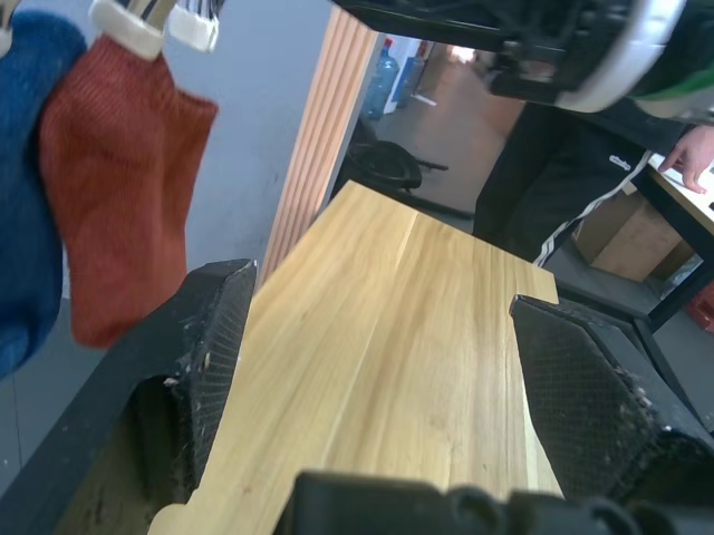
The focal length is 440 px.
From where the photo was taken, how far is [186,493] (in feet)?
0.215

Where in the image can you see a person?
[559, 188]

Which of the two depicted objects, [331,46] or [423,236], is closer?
[331,46]

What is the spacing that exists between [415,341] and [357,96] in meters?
0.228

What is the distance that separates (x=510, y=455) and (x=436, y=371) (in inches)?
3.01

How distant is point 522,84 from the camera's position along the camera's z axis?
0.143 metres

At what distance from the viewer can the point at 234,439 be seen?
0.247 meters

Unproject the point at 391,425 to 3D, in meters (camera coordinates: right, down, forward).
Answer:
(0.022, 0.106, 0.289)

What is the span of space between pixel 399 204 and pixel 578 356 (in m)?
0.474

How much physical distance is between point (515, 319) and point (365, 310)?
26.5cm

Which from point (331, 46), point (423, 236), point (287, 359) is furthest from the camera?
point (423, 236)

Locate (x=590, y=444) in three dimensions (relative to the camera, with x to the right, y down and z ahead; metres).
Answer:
(0.037, 0.029, 0.069)

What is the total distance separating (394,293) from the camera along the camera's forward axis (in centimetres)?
39.8

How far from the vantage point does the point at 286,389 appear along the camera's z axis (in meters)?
0.279

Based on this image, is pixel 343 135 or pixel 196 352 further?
pixel 343 135

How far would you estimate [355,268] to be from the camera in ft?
1.328

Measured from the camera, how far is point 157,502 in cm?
6.5

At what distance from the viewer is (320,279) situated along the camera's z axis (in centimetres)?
37.4
